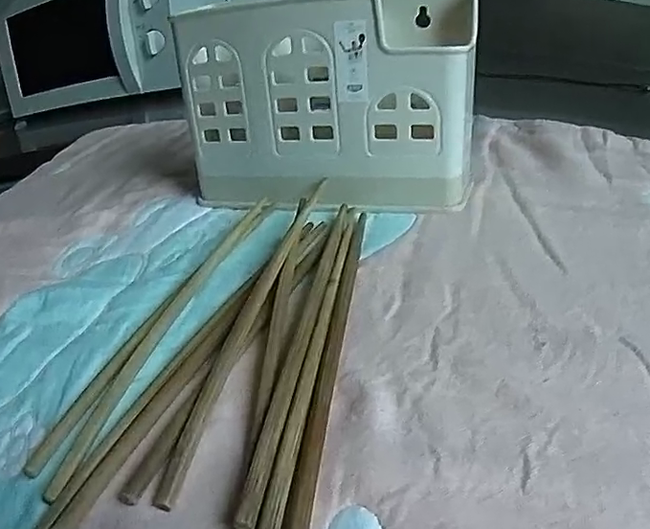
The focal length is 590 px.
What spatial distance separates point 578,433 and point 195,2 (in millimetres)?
865

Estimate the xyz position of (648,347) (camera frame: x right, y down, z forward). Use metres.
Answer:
(0.146, 0.032, 0.238)

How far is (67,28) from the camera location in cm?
89.3

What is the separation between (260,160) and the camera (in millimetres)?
397

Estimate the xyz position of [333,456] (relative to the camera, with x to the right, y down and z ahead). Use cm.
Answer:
(0.2, 7.0, 20.9)

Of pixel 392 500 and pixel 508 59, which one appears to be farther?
pixel 508 59

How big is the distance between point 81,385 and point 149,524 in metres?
0.100

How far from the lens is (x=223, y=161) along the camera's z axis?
411 mm

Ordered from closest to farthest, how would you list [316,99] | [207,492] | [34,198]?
[207,492]
[316,99]
[34,198]

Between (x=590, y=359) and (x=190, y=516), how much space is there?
0.580 ft

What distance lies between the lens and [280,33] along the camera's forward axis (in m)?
0.345

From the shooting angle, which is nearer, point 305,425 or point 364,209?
point 305,425

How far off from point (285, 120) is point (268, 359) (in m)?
0.182

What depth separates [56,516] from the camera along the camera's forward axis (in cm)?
19.9

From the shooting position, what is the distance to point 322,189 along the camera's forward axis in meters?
0.373

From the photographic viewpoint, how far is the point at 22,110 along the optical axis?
1.022 m

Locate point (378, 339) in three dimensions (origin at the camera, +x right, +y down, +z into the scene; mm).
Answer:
(24, 34, 265)

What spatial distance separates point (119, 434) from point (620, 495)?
0.199m

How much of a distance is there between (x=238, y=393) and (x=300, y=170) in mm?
184

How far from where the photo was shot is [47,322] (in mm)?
330

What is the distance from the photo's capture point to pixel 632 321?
0.255 m

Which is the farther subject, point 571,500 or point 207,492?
point 207,492

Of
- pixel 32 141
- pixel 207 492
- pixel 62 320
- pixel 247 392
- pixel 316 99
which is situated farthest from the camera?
pixel 32 141
